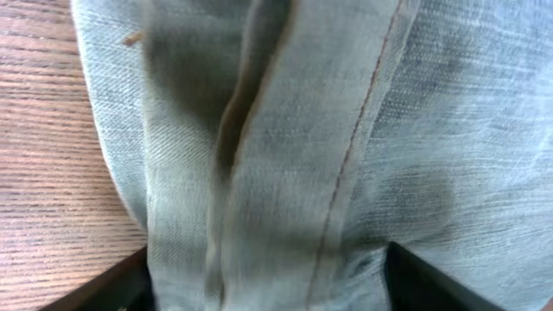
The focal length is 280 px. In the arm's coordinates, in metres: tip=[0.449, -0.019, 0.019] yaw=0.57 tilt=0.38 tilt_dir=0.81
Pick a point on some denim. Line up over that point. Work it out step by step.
Denim: pixel (325, 128)
Where the gripper would land: (270, 248)
Error right in the picture ~ 0.021 m
Error up in the picture ~ 0.041 m
Picture right, in the arm's axes = (cos(yaw), sin(yaw)) = (cos(0.57), sin(0.57)) = (0.842, 0.540)
Picture up, in the arm's axes = (-sin(yaw), cos(yaw)) = (-0.540, 0.842)
Move = error right * picture right + error up * picture up = 0.021 * (0.842, 0.540) + 0.041 * (-0.540, 0.842) = (-0.004, 0.046) m
Goal = tip + move = (0.449, -0.019) + (-0.004, 0.046) = (0.445, 0.027) m
Distance to move = sqrt((-0.004)**2 + 0.046**2) = 0.046 m
Already lined up (within 0.02 m)? 0.046 >= 0.02, so no
